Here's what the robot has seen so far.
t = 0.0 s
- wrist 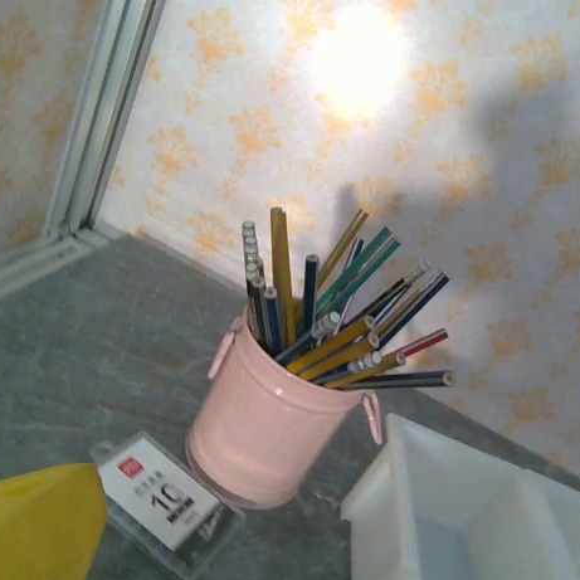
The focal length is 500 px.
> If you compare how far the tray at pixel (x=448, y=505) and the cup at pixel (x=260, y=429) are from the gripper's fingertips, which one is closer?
the cup
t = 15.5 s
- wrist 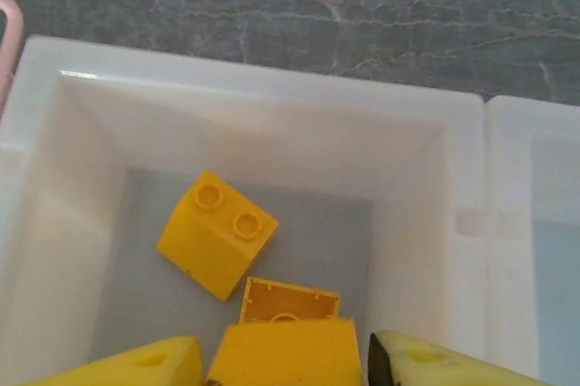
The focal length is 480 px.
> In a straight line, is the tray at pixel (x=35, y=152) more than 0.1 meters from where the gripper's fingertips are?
no
